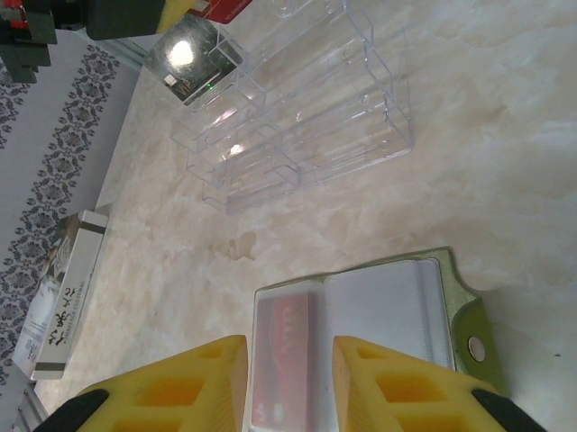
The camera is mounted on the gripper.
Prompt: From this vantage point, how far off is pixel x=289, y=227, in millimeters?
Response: Roughly 289mm

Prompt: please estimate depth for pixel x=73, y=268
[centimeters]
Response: Roughly 57.7cm

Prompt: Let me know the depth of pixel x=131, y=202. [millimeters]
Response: Roughly 570mm

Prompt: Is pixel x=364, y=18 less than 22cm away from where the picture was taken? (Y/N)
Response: N

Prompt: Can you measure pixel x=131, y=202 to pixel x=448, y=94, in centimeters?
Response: Roughly 50.0cm

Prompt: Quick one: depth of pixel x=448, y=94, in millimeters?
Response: Roughly 223mm

